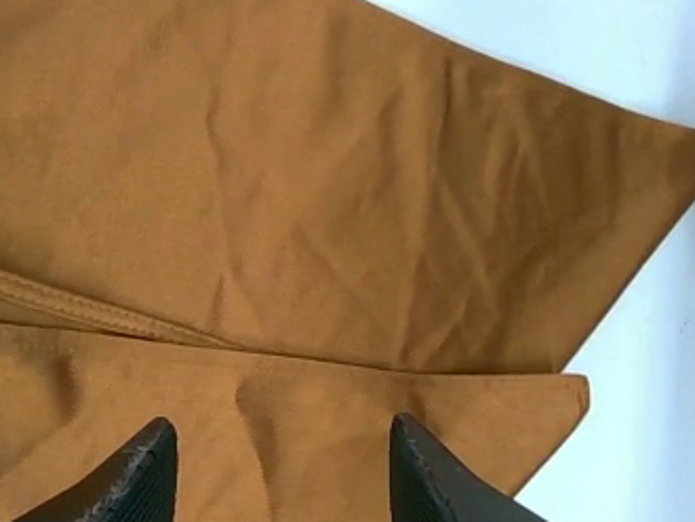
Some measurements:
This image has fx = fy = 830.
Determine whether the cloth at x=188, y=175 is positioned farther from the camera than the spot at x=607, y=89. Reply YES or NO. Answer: NO
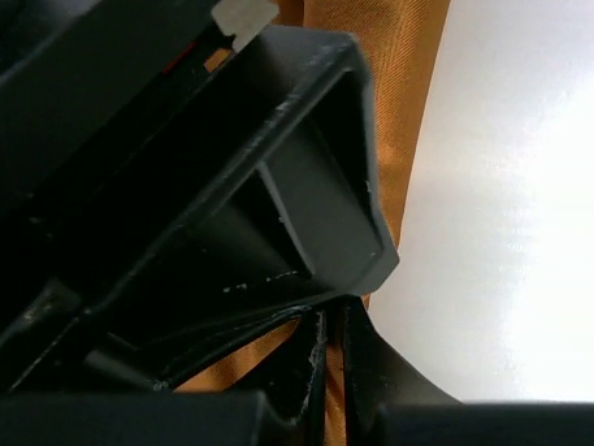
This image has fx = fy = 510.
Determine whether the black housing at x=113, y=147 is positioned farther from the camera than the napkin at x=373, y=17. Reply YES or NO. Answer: NO
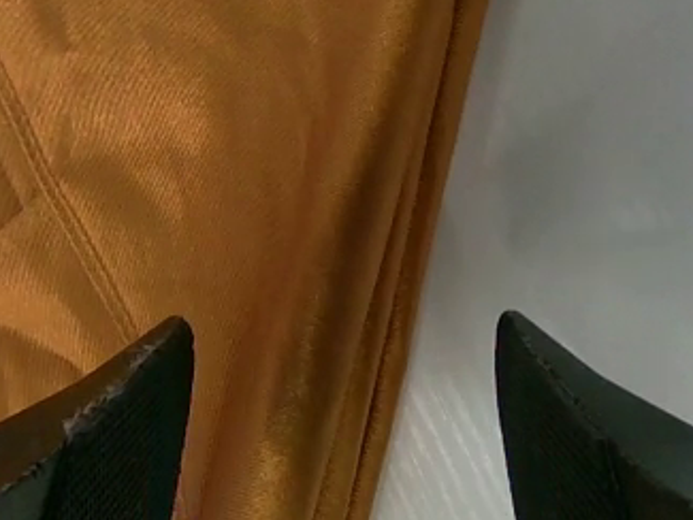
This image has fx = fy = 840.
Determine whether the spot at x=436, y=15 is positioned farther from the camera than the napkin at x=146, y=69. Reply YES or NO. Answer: NO
